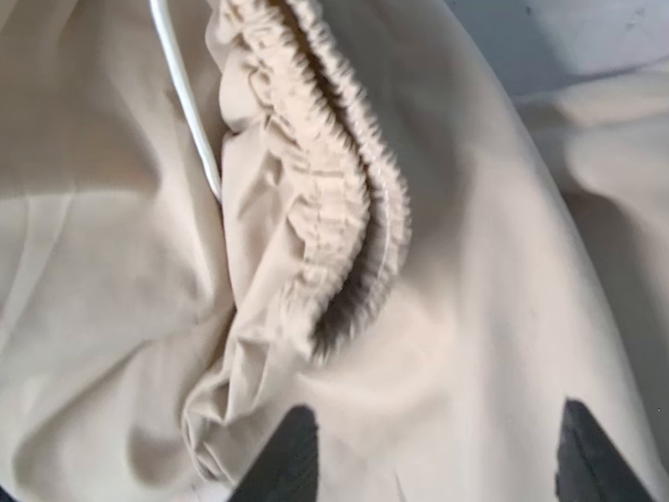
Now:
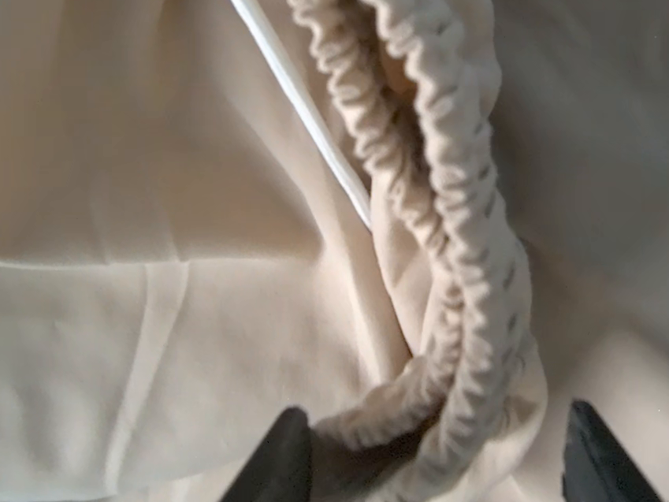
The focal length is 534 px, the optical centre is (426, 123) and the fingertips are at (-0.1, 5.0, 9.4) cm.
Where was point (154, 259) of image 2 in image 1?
[57, 193]
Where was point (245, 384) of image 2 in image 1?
[108, 296]
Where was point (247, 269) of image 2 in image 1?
[115, 205]
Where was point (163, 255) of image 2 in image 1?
[65, 190]
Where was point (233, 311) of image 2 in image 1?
[99, 242]
